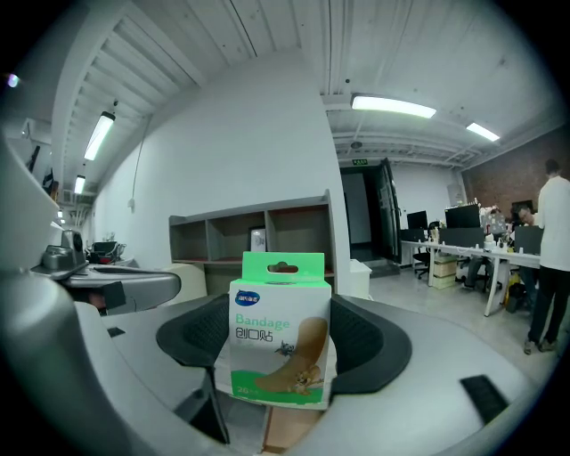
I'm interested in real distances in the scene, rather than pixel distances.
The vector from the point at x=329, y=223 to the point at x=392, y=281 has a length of 2730 mm.
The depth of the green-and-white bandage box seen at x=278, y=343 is 75 mm.
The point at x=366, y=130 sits 1782 mm from the camera.
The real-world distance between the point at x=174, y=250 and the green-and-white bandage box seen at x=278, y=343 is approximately 876 mm.
